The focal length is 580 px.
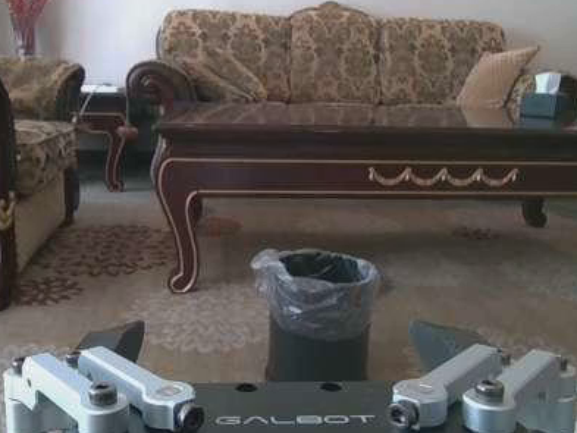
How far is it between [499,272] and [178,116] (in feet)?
3.92

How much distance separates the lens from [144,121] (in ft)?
10.04

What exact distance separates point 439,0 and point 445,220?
173.3 cm

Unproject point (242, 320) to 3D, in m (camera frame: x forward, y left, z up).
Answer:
(1.554, 0.123, -0.278)

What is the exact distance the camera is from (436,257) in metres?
2.13

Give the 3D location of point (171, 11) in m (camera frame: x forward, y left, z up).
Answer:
(3.456, 0.718, 1.257)

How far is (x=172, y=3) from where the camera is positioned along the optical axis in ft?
11.31

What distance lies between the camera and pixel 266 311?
1.62 meters

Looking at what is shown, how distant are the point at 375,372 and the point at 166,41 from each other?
8.177ft

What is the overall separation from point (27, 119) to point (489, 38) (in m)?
2.65

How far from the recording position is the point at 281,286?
1163 mm

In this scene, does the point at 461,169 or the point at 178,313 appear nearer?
the point at 178,313

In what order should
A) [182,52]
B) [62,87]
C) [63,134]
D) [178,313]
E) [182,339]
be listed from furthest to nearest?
1. [182,52]
2. [62,87]
3. [63,134]
4. [178,313]
5. [182,339]

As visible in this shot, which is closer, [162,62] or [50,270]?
[50,270]

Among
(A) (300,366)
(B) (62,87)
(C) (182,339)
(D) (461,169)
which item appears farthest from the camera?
(B) (62,87)

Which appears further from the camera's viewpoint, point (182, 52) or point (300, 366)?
point (182, 52)

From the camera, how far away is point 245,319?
61.61 inches

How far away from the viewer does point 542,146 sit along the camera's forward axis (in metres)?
1.74

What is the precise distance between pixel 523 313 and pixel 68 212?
1665 millimetres

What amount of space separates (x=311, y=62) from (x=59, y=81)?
5.453 feet

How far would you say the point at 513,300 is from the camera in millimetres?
1785

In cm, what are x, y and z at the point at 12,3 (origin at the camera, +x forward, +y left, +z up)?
(314.4, 157.1, 121.3)

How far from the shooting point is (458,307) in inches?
67.54
